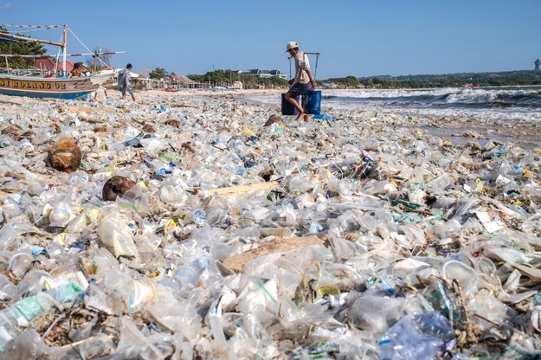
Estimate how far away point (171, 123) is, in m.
8.180
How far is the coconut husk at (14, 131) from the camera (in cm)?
611.7
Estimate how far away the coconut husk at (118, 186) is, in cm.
360.5
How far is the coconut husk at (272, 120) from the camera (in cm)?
850.8
